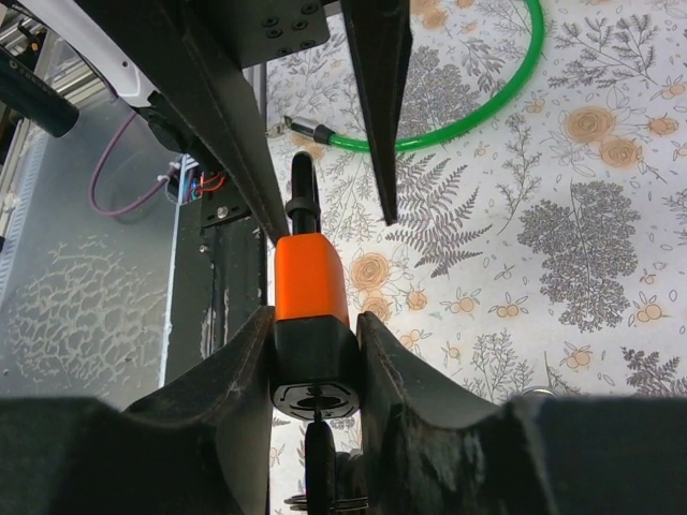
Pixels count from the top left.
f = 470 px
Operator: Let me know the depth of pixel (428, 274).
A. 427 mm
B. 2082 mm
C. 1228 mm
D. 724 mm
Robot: A
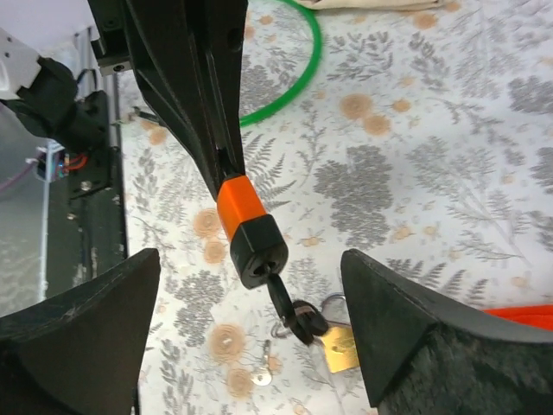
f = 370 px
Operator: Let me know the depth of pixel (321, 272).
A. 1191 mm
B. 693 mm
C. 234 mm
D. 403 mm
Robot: D
